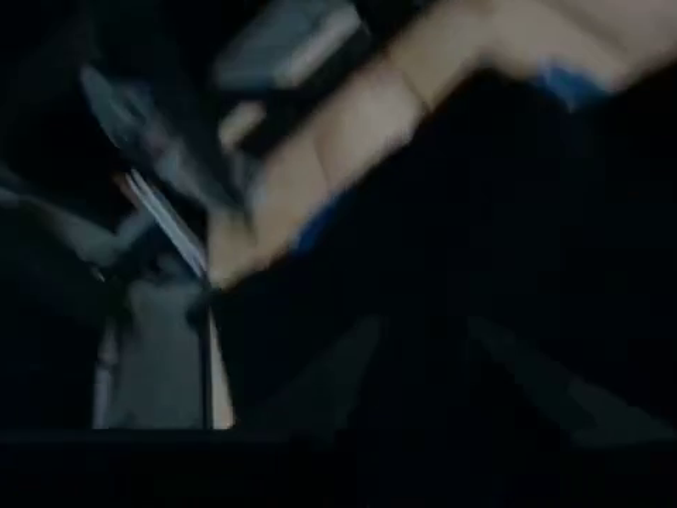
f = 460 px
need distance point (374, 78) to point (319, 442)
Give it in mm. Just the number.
535

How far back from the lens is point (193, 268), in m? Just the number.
0.603

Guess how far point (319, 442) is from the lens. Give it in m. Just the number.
0.053

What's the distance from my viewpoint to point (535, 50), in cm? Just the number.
38.7

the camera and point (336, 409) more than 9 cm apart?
no

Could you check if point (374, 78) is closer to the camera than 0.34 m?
no

